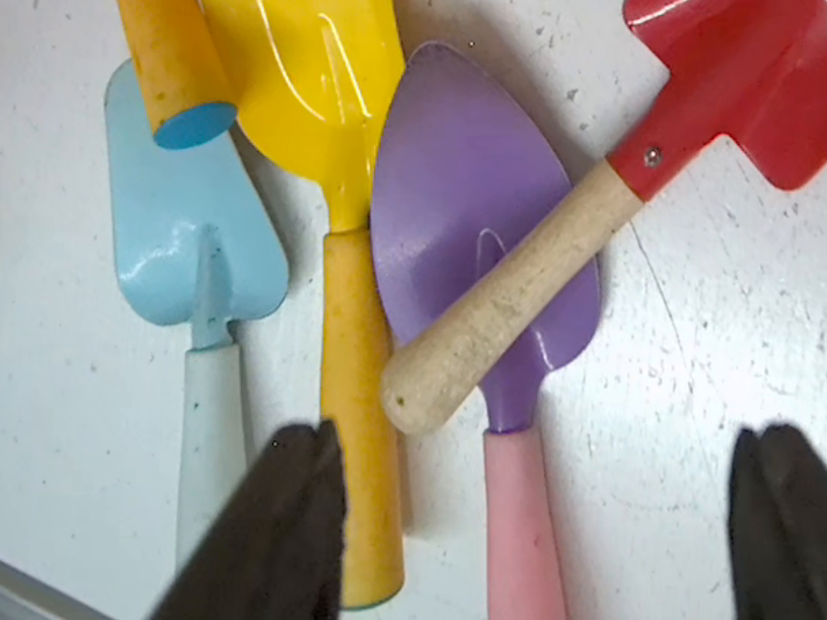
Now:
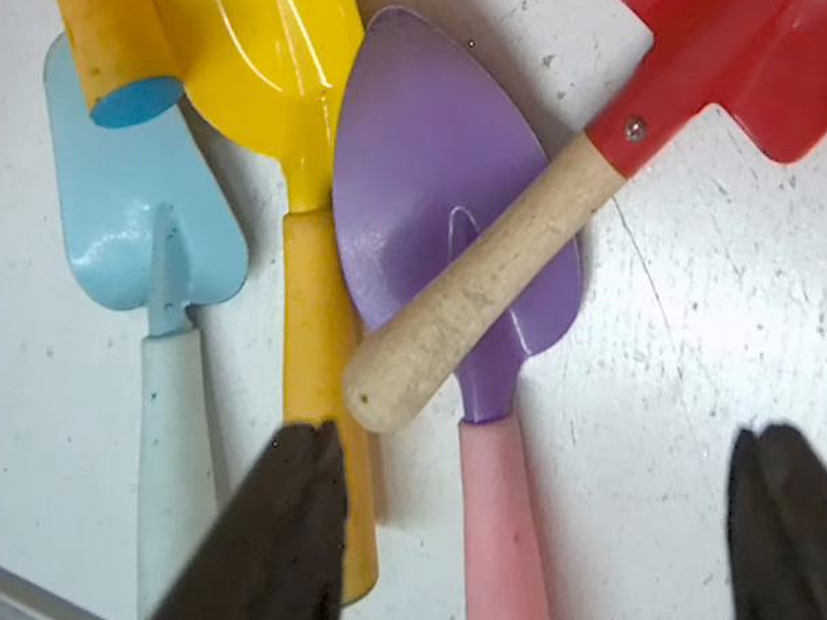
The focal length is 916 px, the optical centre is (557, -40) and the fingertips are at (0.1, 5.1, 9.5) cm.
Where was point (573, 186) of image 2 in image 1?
[595, 208]
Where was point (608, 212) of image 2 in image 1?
[626, 235]
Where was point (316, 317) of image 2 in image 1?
[352, 330]
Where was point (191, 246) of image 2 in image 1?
[233, 264]
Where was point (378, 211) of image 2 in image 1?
[412, 231]
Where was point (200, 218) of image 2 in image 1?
[243, 237]
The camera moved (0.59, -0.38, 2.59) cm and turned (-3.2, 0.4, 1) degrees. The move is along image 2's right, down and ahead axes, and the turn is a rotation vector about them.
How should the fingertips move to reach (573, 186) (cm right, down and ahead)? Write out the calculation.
Match in image 1: (595, 208)
Lens distortion: small, but non-square pixels can throw off triangulation
Depth ≈ 23.5 cm
Right of the camera ≈ 0.4 cm
Down from the camera ≈ 5.4 cm
From the fingertips = (right, down, depth) - fingertips = (0.4, 5.4, 23.5) - (0.1, 5.1, 9.5) = (0.3, 0.3, 14.0) cm
Would the fingertips close on that exact spot? no
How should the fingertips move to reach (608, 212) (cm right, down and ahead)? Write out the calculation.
Match in image 1: (626, 235)
Lens distortion: small, but non-square pixels can throw off triangulation
Depth ≈ 25.5 cm
Right of the camera ≈ 1.4 cm
Down from the camera ≈ 6.5 cm
From the fingertips = (right, down, depth) - fingertips = (1.4, 6.5, 25.5) - (0.1, 5.1, 9.5) = (1.3, 1.4, 16.0) cm
Would the fingertips close on that exact spot? no
